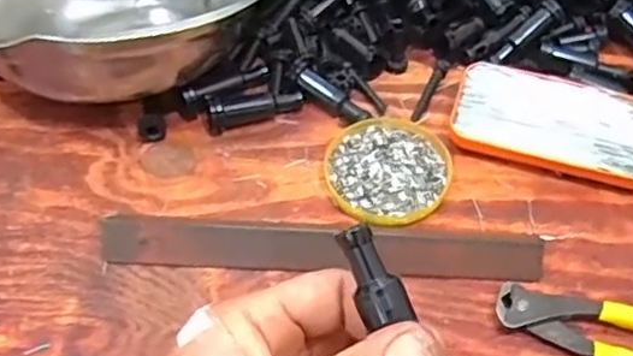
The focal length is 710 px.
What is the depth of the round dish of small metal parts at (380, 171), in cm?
48.1
